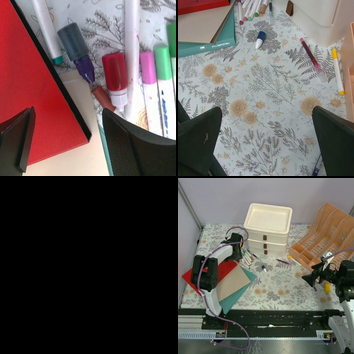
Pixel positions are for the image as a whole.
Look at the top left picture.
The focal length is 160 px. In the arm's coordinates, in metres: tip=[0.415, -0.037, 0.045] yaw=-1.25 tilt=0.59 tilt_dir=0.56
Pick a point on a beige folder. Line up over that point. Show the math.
Beige folder: at (75, 157)
Spot straight below the gripper: (68, 108)
Gap right in the image ≈ 0.006 m
Gap up in the image ≈ -0.070 m
Image right, in the arm's axes = (cos(yaw), sin(yaw)) = (cos(-1.25), sin(-1.25)) = (0.315, -0.949)
Image up, in the arm's axes = (-sin(yaw), cos(yaw)) = (0.949, 0.315)
Move = gap right · image right + gap up · image up = 0.006 · (0.315, -0.949) + (-0.070) · (0.949, 0.315) = (-0.065, -0.028) m
Goal = tip + move = (0.415, -0.037) + (-0.065, -0.028) = (0.350, -0.065) m
Distance to move = √((-0.065)² + (-0.028)²) = 0.071 m
Lined up already (within 0.02 m)? 0.071 ≥ 0.02, so no
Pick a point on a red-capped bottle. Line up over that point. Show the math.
Red-capped bottle: at (115, 73)
Spot straight below the gripper: (68, 108)
Gap right in the image ≈ 0.042 m
Gap up in the image ≈ 0.034 m
Image right, in the arm's axes = (cos(yaw), sin(yaw)) = (cos(-1.25), sin(-1.25)) = (0.315, -0.949)
Image up, in the arm's axes = (-sin(yaw), cos(yaw)) = (0.949, 0.315)
Move = gap right · image right + gap up · image up = 0.042 · (0.315, -0.949) + 0.034 · (0.949, 0.315) = (0.045, -0.029) m
Goal = tip + move = (0.415, -0.037) + (0.045, -0.029) = (0.460, -0.066) m
Distance to move = √(0.045² + (-0.029)²) = 0.054 m
Lined up already (within 0.02 m)? 0.054 ≥ 0.02, so no
